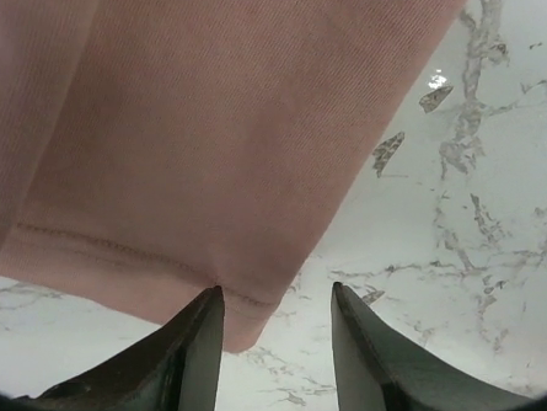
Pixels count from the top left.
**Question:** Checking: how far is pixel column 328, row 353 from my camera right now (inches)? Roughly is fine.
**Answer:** I'd say 8 inches.

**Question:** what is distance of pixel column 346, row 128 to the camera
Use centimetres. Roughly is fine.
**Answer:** It's about 13 centimetres away.

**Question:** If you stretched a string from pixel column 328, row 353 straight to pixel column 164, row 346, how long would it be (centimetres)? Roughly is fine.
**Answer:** roughly 12 centimetres

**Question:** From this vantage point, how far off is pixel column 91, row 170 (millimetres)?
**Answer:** Roughly 134 millimetres.

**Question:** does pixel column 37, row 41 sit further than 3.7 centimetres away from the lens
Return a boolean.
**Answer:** True

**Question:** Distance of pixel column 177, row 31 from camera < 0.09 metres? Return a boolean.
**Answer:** False

